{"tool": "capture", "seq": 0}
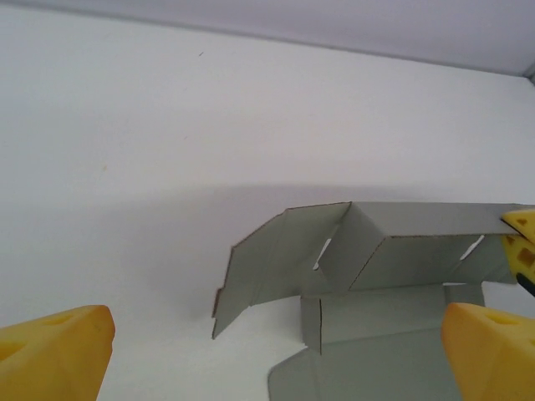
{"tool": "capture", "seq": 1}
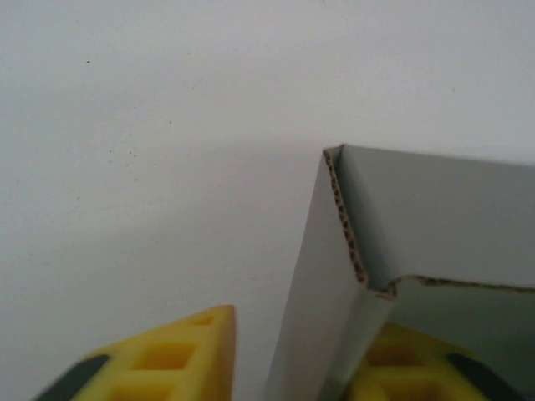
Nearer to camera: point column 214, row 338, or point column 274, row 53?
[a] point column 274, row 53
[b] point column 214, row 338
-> b
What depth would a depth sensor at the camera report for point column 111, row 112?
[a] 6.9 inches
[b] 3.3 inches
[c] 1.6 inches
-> a
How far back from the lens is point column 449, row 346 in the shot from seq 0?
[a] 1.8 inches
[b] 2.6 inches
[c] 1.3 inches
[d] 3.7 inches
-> d
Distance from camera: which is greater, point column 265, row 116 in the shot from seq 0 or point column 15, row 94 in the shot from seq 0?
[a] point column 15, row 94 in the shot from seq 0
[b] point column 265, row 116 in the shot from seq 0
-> b
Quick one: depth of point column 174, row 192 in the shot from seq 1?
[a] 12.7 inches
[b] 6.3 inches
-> b
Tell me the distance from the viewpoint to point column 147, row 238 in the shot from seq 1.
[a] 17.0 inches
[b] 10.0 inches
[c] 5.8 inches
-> c
